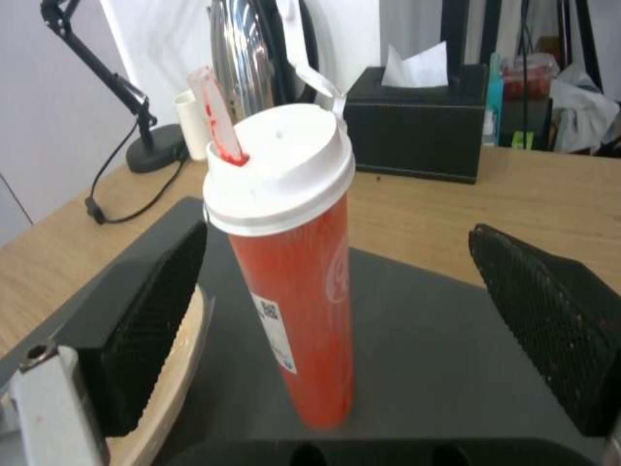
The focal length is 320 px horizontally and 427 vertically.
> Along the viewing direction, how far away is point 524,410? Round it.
Seen from the camera, point 524,410 lies at a depth of 10 inches.
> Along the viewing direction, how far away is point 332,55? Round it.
Seen from the camera, point 332,55 lies at a depth of 24 inches.
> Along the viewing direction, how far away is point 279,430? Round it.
Seen from the camera, point 279,430 lies at a depth of 11 inches.
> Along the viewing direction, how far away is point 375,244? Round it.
Seen from the camera, point 375,244 lies at a depth of 16 inches.
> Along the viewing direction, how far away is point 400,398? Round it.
Seen from the camera, point 400,398 lies at a depth of 11 inches.
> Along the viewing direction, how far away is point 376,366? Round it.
Seen from the camera, point 376,366 lies at a depth of 12 inches.
